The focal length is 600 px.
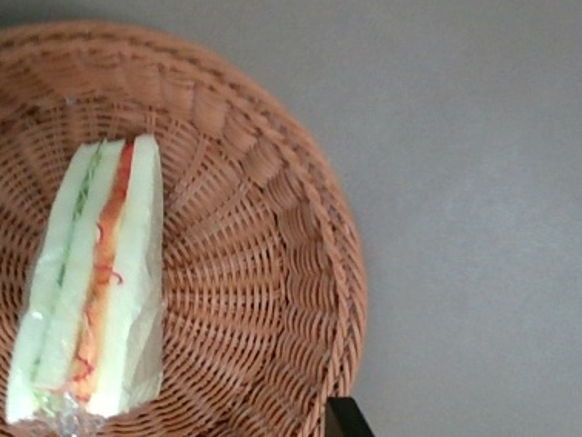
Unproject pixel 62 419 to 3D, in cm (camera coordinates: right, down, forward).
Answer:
(-10.9, 9.6, 27.5)

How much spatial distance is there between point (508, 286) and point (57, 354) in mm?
267

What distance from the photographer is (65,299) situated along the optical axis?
0.29 metres

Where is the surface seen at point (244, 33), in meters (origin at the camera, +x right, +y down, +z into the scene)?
(-0.027, -0.107, 0.341)

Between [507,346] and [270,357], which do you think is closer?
[270,357]

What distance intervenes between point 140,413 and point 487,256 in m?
0.23

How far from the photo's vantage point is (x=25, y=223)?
33.4 cm

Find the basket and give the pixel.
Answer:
(245, 145)

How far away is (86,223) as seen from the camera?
30.0 centimetres

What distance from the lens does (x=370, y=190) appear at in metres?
0.36

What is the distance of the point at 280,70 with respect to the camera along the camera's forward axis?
347mm

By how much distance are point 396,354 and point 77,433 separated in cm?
19.8

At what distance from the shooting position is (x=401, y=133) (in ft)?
1.18

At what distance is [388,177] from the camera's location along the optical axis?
36.3 centimetres

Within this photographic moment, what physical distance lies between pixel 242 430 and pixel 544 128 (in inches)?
9.92

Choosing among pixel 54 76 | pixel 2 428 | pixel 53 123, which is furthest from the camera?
pixel 2 428

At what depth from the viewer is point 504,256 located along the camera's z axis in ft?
1.24

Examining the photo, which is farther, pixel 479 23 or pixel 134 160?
pixel 479 23
